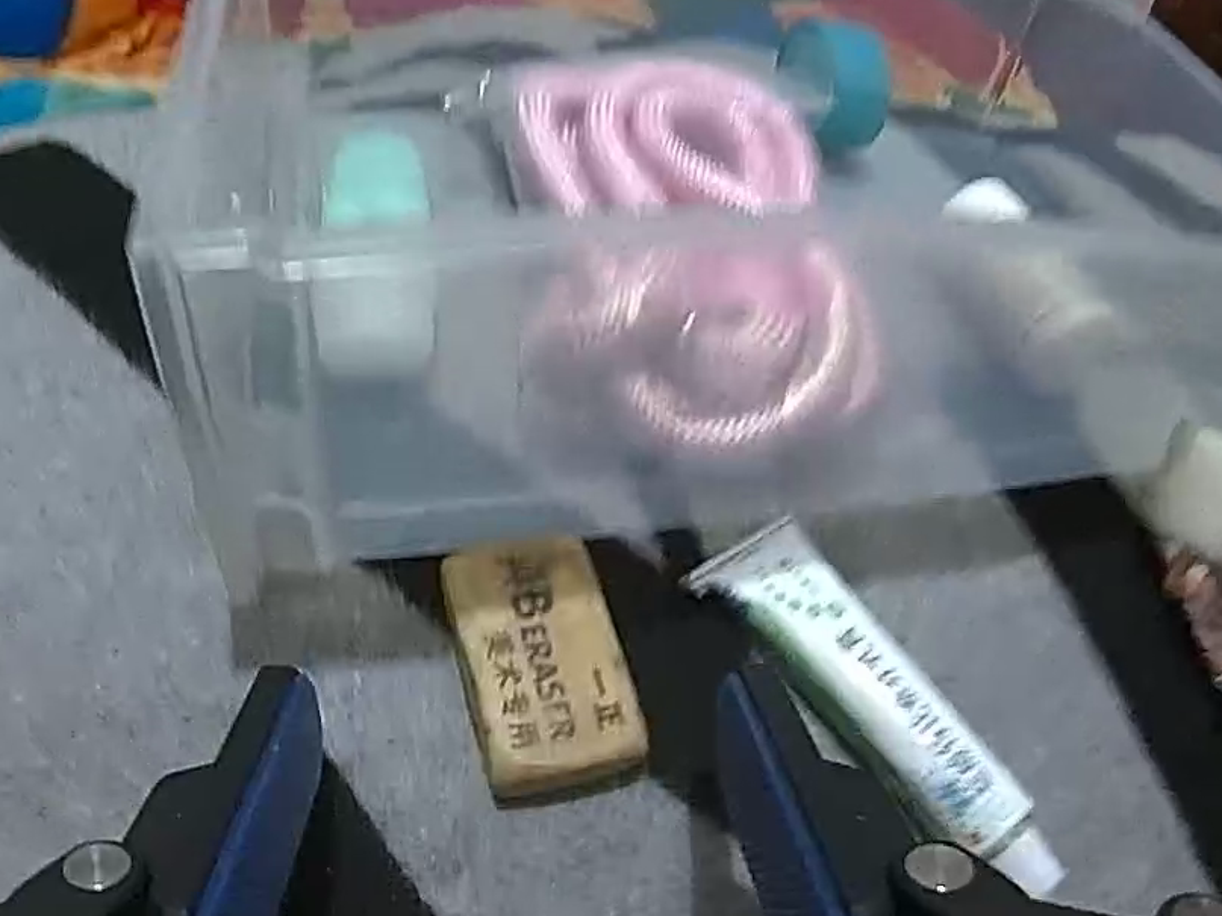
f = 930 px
**Question:** Drawing a vertical line through the tan eraser, how many of the white tube and the tan eraser lie strictly to its right in the picture: one or none?
A: none
B: one
**Answer:** B

**Question:** Does a leftward nudge carry the white tube toward the centre or away from the centre of the image?
A: away from the centre
B: toward the centre
**Answer:** B

